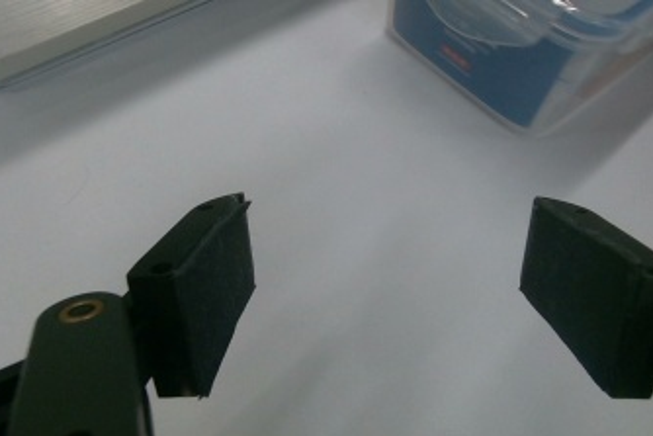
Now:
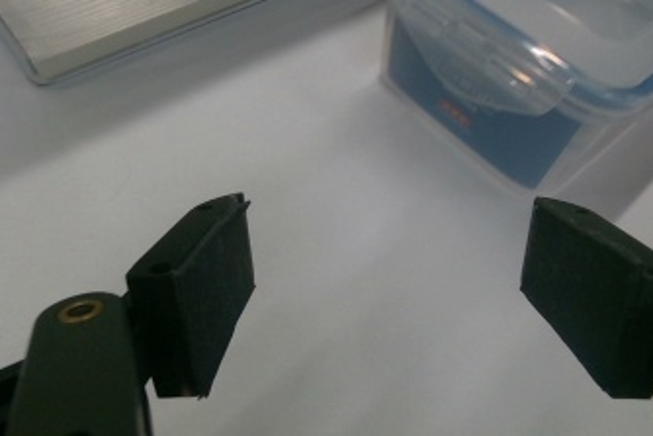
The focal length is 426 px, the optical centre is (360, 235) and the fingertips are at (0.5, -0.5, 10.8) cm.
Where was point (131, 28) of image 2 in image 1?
[85, 26]
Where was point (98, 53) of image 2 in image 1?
[51, 54]
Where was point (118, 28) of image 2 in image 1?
[72, 26]
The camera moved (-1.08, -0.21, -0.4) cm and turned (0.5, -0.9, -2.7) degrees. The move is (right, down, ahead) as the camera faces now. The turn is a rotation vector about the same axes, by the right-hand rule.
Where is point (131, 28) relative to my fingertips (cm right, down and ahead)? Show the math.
Match in image 1: (85, 26)
Lens distortion: small
Corrected for the turn = (85, 26) rotated by (-0.5, 0.9, 2.7) degrees = (105, 20)
Shift in x = 105 - 131 = -26 px
Pixels from centre = 105 - 360 = -255 px
Depth = (focal length × move right - pixels from centre × move ahead) / shift = (426 × (-1.08) - (-255) × (-0.4)) / (-26) = (-460.08 - 102) / (-26) = -562.08 / (-26) = 21.6 cm
Right of the camera = (x - centre x) × depth / focal length = (131 - 360) × 21.6 / 426 = -11.6 cm
Down from the camera = (y - centre y) × depth / focal length = (28 - 235) × 21.6 / 426 = -10.5 cm
From the fingertips = (right, down, depth) - fingertips = (-11.6, -10.5, 21.6) - (0.5, -0.5, 10.8) = (-12.1, -10.0, 10.8) cm
Between the fingers? no
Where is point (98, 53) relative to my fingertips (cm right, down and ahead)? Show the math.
Match in image 1: (51, 54)
Lens distortion: small
Corrected for the turn = (51, 54) rotated by (-0.5, 0.9, 2.7) degrees = (71, 46)
Shift in x = 71 - 98 = -27 px
Pixels from centre = 71 - 360 = -289 px
Depth = (focal length × move right - pixels from centre × move ahead) / shift = (426 × (-1.08) - (-289) × (-0.4)) / (-27) = (-460.08 - 115.6) / (-27) = -575.68 / (-27) = 21.3 cm
Right of the camera = (x - centre x) × depth / focal length = (98 - 360) × 21.3 / 426 = -13.1 cm
Down from the camera = (y - centre y) × depth / focal length = (53 - 235) × 21.3 / 426 = -9.1 cm
From the fingertips = (right, down, depth) - fingertips = (-13.1, -9.1, 21.3) - (0.5, -0.5, 10.8) = (-13.6, -8.6, 10.5) cm
Between the fingers? no
